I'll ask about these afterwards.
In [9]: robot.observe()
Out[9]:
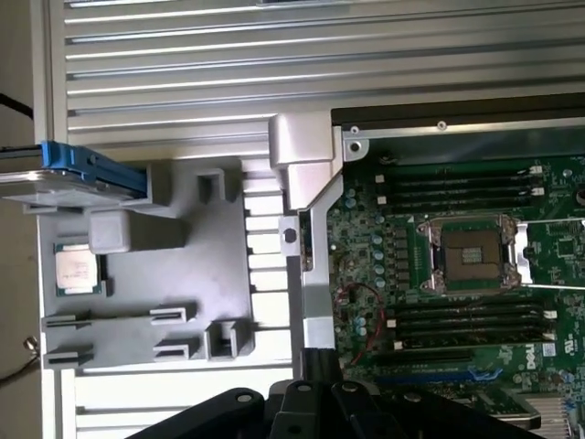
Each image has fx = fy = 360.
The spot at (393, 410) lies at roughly 10.2 cm from the camera.
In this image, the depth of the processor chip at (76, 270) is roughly 36.2 cm.
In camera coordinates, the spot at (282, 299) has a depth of 37.4 cm.
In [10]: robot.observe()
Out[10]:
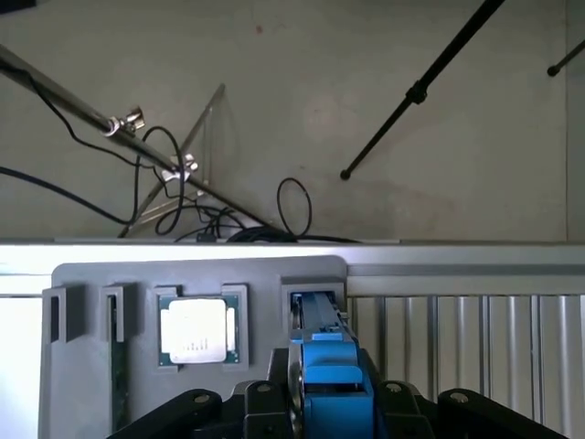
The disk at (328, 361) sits 10.6 cm from the camera.
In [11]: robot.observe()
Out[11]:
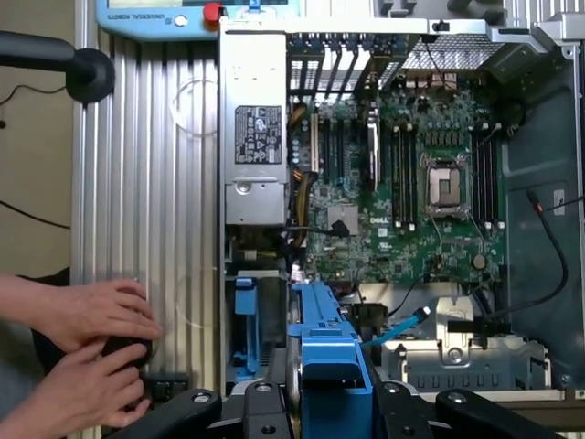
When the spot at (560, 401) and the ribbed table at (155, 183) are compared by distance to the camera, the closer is the spot at (560, 401).
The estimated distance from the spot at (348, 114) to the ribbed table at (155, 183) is 31.4 cm.
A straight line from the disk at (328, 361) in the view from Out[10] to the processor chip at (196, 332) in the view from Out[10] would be 15.6 cm long.
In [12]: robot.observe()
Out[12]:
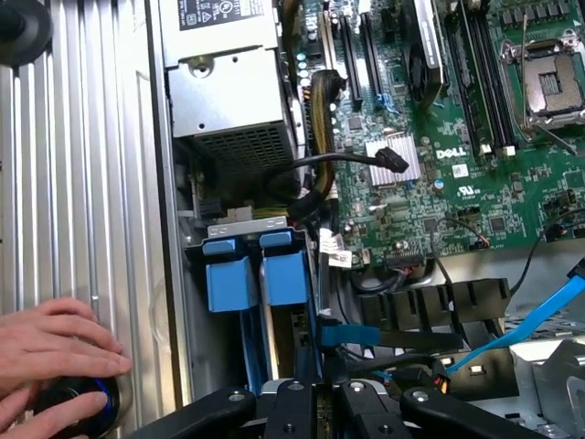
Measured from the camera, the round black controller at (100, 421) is 31.9 cm away.
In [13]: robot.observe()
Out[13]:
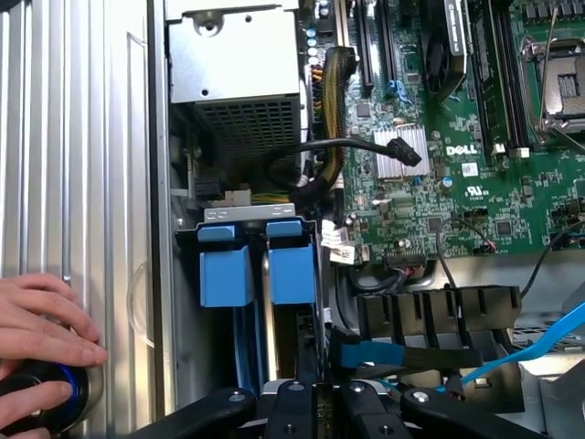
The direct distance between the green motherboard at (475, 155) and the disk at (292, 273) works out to 23.4 cm.
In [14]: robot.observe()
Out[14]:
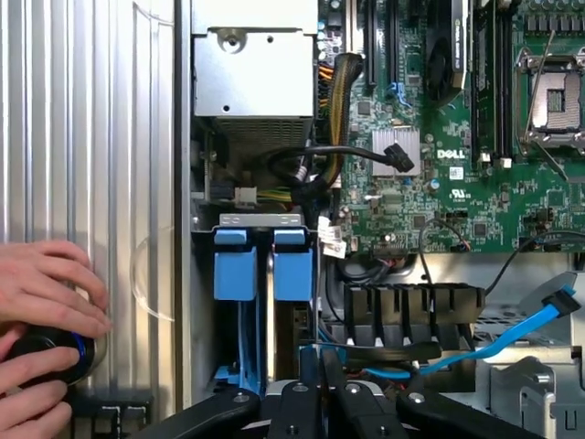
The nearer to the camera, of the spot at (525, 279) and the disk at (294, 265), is the disk at (294, 265).
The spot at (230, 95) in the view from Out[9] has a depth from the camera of 38.6 cm.
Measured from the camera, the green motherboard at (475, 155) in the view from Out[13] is 31.8 cm away.
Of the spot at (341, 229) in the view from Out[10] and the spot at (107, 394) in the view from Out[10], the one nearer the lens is the spot at (107, 394) in the view from Out[10].
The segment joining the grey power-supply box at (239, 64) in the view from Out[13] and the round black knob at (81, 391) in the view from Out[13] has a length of 29.8 cm.
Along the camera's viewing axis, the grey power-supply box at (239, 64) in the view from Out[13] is 17.6 cm out.
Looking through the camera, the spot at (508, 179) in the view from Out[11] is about 53.4 cm away.
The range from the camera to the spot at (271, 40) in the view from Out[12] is 20.5 cm.
